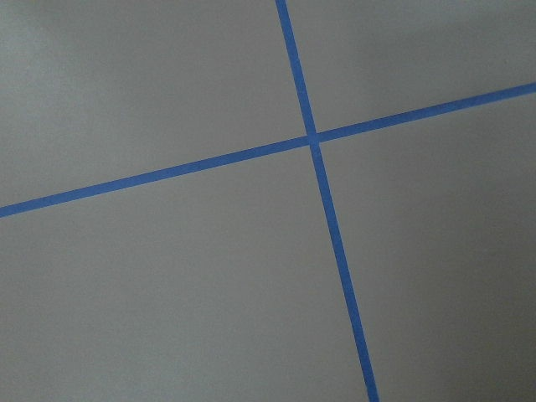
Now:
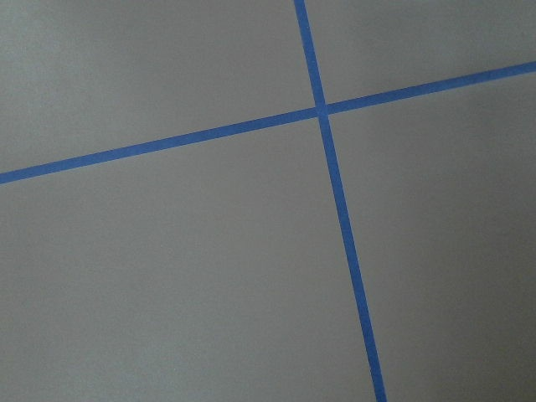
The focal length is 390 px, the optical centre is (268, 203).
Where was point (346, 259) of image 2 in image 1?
[340, 282]
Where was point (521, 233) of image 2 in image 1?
[511, 253]
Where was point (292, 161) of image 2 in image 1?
[286, 188]
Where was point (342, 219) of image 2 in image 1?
[336, 243]
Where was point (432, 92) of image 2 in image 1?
[419, 118]
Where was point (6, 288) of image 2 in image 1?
[12, 317]
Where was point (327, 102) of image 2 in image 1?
[317, 131]
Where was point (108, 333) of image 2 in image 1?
[111, 359]
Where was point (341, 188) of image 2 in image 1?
[334, 213]
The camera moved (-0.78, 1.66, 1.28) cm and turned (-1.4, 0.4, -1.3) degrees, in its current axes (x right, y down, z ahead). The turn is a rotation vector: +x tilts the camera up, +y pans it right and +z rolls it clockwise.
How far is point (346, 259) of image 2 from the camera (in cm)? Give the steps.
In image 1: (340, 282)
Lens distortion: small
Without the rotation = (340, 282) rotated by (1.4, -0.4, 1.3) degrees = (335, 274)
Disparity in y = 274 - 259 = 15 px
Pixels from centre = 274 - 203 = 71 px
Depth = (focal length · move down - pixels from centre · move ahead) / disparity = (390 · 1.66 - 71 · 1.28) / 15 = (647.4 - 90.88) / 15 = 556.52 / 15 = 37.1 cm
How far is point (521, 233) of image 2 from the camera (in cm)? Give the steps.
In image 1: (511, 253)
Lens distortion: small
Without the rotation = (511, 253) rotated by (1.4, -0.4, 1.3) degrees = (505, 249)
Disparity in x = 505 - 521 = -16 px
Pixels from centre = 505 - 268 = 237 px
Depth = (focal length · move right - pixels from centre · move ahead) / disparity = (390 · (-0.78) - 237 · 1.28) / (-16) = (-304.2 - 303.36) / (-16) = -607.56 / (-16) = 38.0 cm
